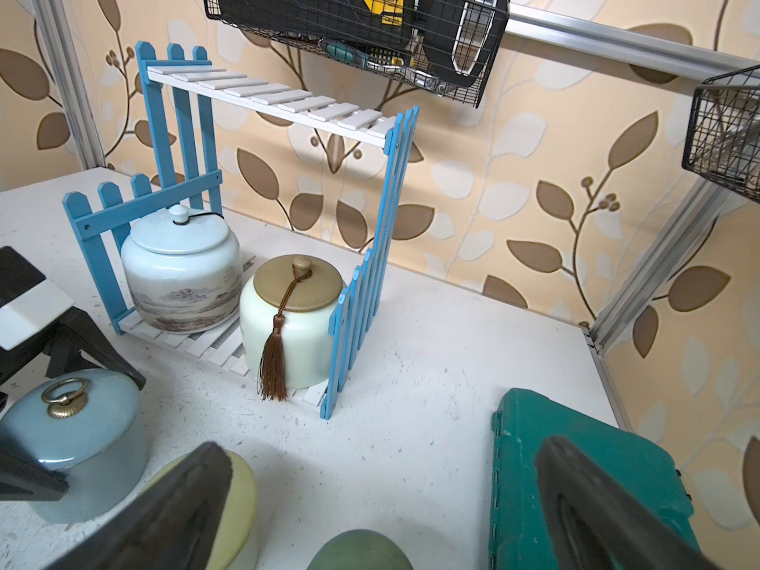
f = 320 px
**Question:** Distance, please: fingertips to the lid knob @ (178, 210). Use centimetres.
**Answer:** 37.7 centimetres

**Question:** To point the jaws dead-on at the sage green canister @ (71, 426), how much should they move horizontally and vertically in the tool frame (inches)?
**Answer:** left by 9.1 inches, down by 4.3 inches

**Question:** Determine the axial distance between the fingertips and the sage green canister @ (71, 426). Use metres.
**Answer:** 0.103 metres

